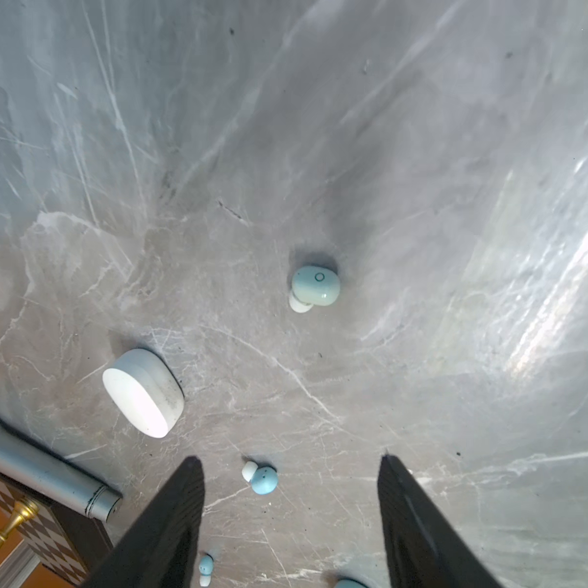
Is the white charging case at column 142, row 388 too wide to go between the gripper's fingers at their full opening of 0.1 m?
A. No
B. Yes
Answer: A
Which way, right or left, should the white charging case at column 142, row 388 be shifted to be centred horizontally in the image?
A. left
B. right
Answer: B
